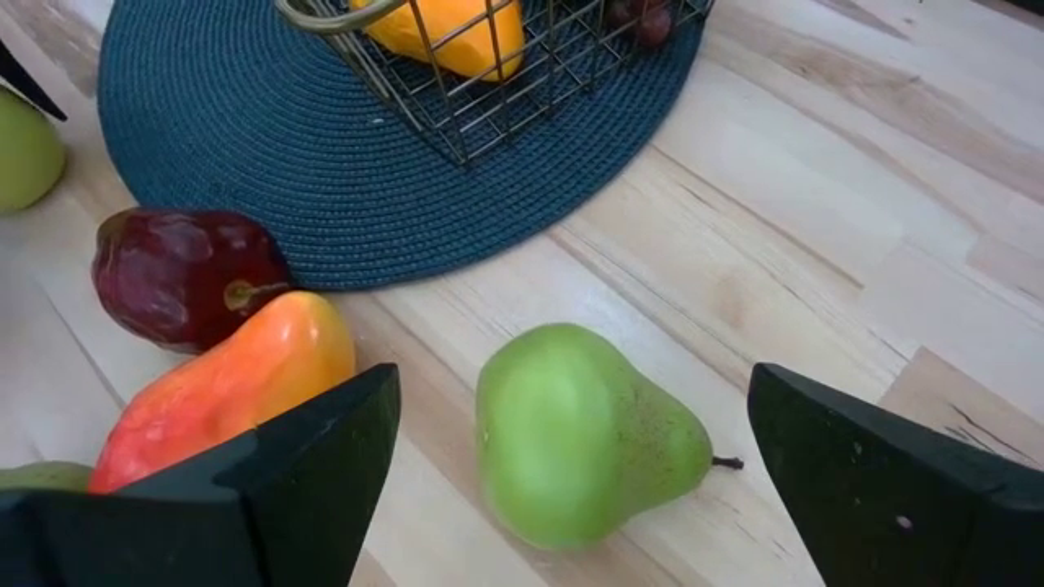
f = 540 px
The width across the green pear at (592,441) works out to 6.6 cm.
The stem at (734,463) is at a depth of 20.8 cm.
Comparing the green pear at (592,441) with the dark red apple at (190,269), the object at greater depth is the dark red apple.
